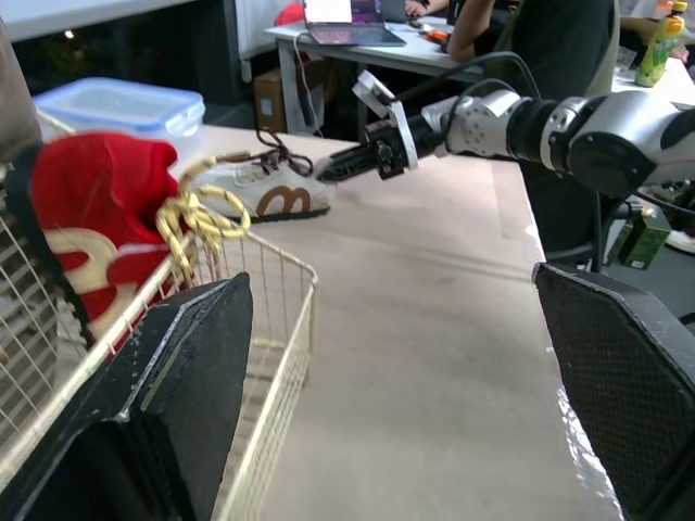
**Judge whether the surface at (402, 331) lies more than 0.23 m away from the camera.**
Yes.

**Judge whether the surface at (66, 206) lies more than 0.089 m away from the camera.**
Yes.

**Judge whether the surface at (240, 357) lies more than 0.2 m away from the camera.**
No.

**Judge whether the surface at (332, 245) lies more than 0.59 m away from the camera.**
No.

